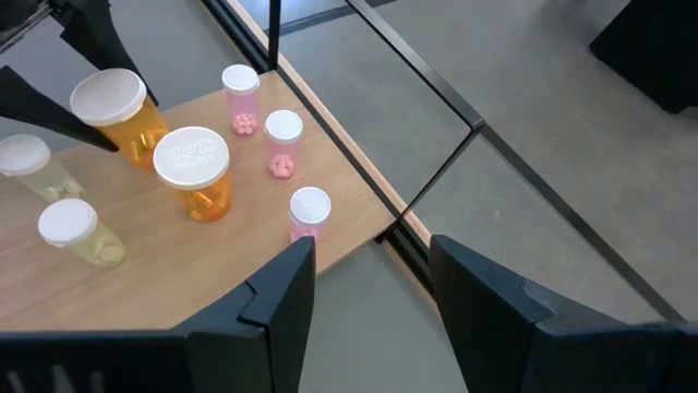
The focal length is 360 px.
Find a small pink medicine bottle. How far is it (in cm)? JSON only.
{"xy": [241, 80], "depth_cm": 26.5}
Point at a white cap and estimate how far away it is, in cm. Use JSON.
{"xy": [190, 156], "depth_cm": 22.3}
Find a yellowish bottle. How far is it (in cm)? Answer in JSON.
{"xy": [71, 228], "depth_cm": 19.4}
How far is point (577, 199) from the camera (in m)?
1.555
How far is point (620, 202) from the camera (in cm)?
158.7
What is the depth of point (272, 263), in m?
0.085
